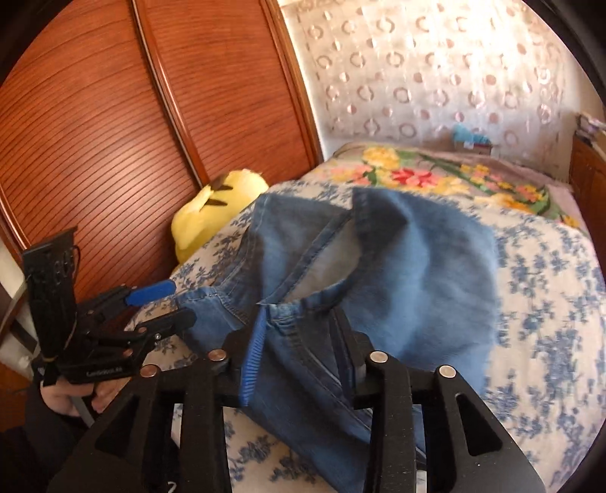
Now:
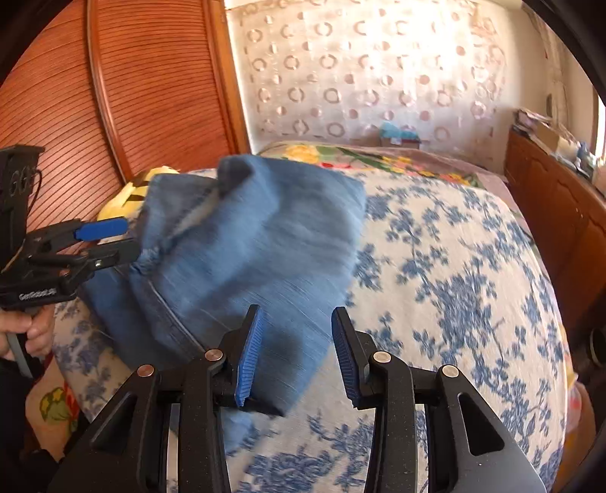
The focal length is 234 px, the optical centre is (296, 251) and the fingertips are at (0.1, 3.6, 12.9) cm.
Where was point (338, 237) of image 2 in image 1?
[486, 298]
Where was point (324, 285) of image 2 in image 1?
[480, 354]
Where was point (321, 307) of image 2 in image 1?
[476, 375]
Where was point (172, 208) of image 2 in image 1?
[292, 239]
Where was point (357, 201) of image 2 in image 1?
[493, 253]
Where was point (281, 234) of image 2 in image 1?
[440, 296]
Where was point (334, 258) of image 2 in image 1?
[485, 322]
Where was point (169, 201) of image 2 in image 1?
[286, 230]
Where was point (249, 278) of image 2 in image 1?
[422, 351]
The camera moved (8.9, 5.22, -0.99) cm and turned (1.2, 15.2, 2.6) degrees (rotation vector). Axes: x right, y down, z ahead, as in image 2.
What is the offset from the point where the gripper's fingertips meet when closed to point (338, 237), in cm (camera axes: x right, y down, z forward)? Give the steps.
Same point in image 1: (486, 298)
Lens distortion: too large to triangulate
Depth ≈ 20.5 cm
Right of the camera = (x - centre x) · depth / focal length = (338 - 296) · 20.5 / 234 = 3.7 cm
Down from the camera = (y - centre y) · depth / focal length = (237 - 251) · 20.5 / 234 = -1.2 cm
From the fingertips = (right, down, depth) - fingertips = (3.7, -1.2, 20.5) - (0.1, 3.6, 12.9) = (3.6, -4.8, 7.6) cm
Between the fingers? no
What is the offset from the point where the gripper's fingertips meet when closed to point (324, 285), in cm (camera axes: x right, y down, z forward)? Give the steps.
Same point in image 1: (480, 354)
Lens distortion: too large to triangulate
Depth ≈ 17.0 cm
Right of the camera = (x - centre x) · depth / focal length = (324 - 296) · 17.0 / 234 = 2.0 cm
Down from the camera = (y - centre y) · depth / focal length = (285 - 251) · 17.0 / 234 = 2.5 cm
From the fingertips = (right, down, depth) - fingertips = (2.0, 2.5, 17.0) - (0.1, 3.6, 12.9) = (1.9, -1.1, 4.1) cm
Between the fingers? no
